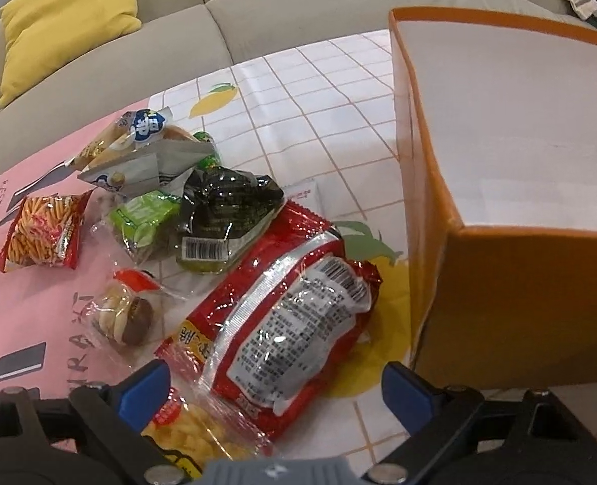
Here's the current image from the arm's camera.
<question>Using depth, how far is the point at (74, 202) from the red packet at pixel (283, 309) (centimetres)? Roughly is fine. Digits only.</question>
<answer>22</answer>
<question>From this vantage point, how far off is the point at (219, 345) (centimetres)? Roughly is fine. Digits only.</question>
<answer>18</answer>
<question>Along the viewing direction, how far away is the point at (513, 128) (centimetres)? Roughly is fine. Digits only.</question>
<answer>26</answer>
<question>checking depth order, the point at (545, 324) or the point at (437, 97) nearer the camera?</question>
<answer>point at (545, 324)</answer>
<question>what is the distance from camera to the point at (170, 180) minus the distance to the red packet at pixel (283, 309)
[centimetres] Roughly is fine. Digits only.</question>
<answer>10</answer>
<question>Depth of the point at (74, 202) from the viewer (centimetres)? Roughly is fine. Digits only.</question>
<answer>28</answer>
<question>Find the depth of the point at (478, 107). [centimetres] Roughly is fine. Digits only.</question>
<answer>26</answer>
<question>what is distance between the point at (545, 324) and the point at (170, 180)
[centimetres] Roughly is fine. Digits only.</question>
<answer>26</answer>
